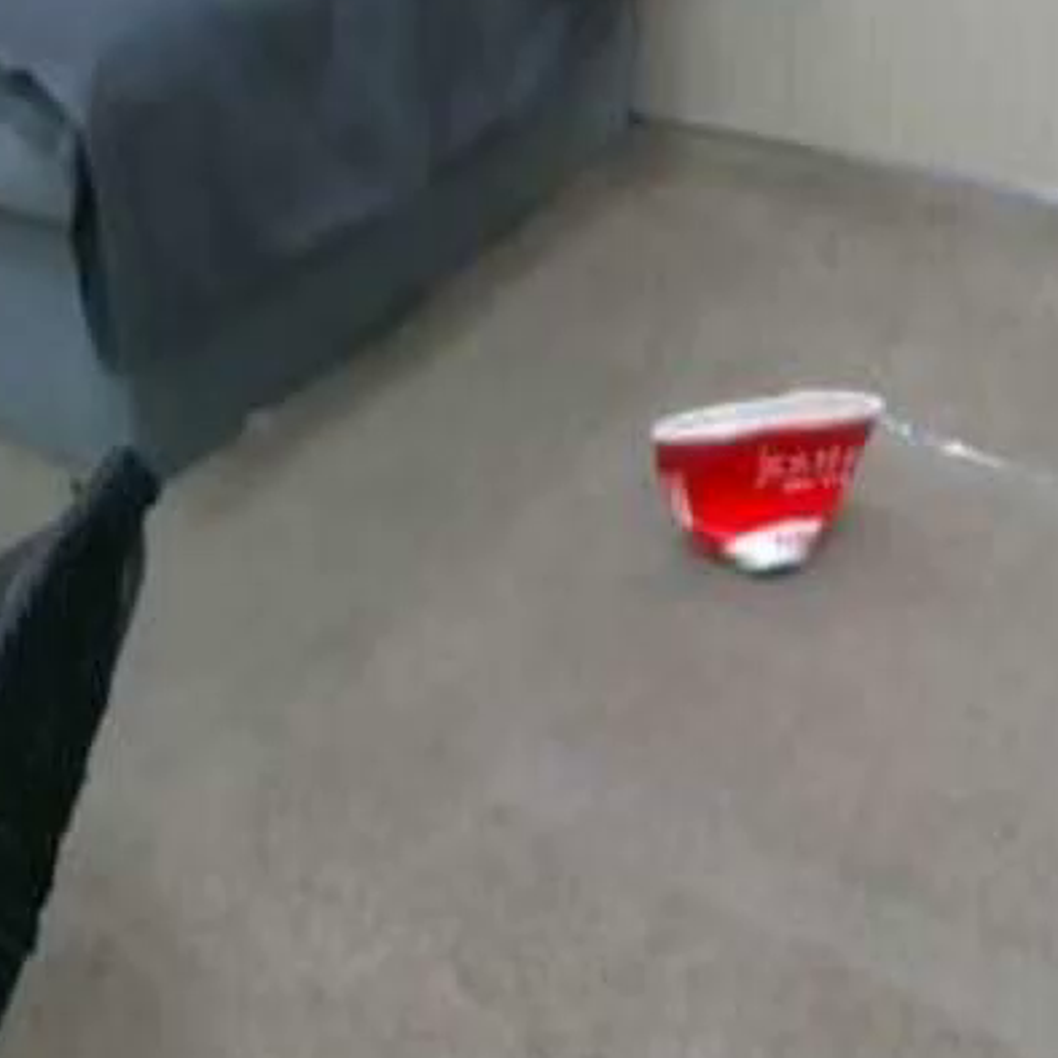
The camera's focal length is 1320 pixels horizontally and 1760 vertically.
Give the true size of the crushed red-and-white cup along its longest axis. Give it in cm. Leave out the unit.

12.9

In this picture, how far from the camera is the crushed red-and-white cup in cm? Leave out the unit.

89.2

